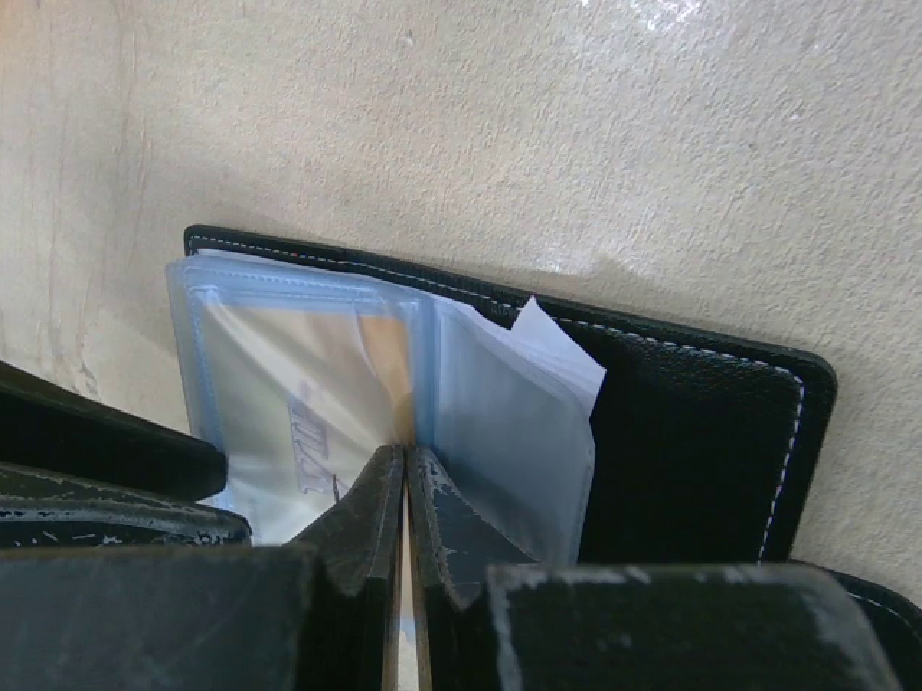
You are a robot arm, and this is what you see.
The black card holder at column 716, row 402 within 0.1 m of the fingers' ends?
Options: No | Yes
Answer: Yes
